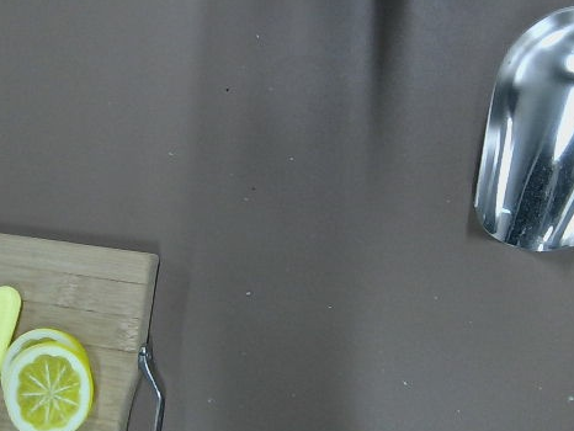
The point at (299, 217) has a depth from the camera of 38.5cm.
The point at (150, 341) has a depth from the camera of 39.1cm.
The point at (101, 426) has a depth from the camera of 37.3cm.
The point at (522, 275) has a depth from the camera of 36.1cm.
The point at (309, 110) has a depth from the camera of 39.2cm.
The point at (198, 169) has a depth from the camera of 39.9cm.
